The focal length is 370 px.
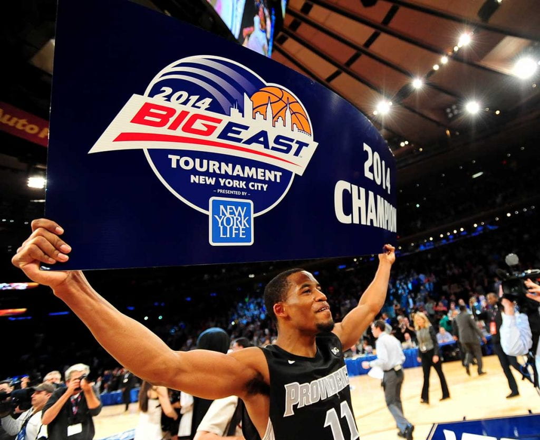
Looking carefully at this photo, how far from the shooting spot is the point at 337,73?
10578 millimetres

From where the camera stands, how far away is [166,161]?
1076 mm

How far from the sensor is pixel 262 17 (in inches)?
205

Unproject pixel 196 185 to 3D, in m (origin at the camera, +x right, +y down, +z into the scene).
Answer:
(-0.23, -0.11, 1.13)

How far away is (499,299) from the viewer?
545cm

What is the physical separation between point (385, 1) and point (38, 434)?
9.14 m

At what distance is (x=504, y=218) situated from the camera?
55.4ft

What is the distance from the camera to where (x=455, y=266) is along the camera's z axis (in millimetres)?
16859

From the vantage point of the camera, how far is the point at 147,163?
104cm

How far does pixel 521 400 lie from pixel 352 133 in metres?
6.37

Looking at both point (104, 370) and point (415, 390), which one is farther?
point (104, 370)

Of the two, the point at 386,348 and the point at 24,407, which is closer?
the point at 24,407

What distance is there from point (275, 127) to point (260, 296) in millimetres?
19154

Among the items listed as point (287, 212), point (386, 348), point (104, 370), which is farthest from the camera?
point (104, 370)

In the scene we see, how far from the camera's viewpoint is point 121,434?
18.0 ft

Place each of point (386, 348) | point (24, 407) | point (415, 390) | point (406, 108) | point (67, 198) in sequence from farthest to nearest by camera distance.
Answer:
point (406, 108)
point (415, 390)
point (386, 348)
point (24, 407)
point (67, 198)

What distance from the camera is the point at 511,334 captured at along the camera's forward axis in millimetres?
5098

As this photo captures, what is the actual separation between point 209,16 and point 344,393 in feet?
14.6

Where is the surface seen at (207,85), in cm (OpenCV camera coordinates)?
(-20, -43, 117)

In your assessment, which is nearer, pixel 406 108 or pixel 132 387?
pixel 132 387

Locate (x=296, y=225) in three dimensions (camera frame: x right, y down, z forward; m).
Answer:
(0.10, 0.02, 1.40)

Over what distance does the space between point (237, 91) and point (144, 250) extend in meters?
0.62

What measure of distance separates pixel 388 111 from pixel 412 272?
8687 millimetres
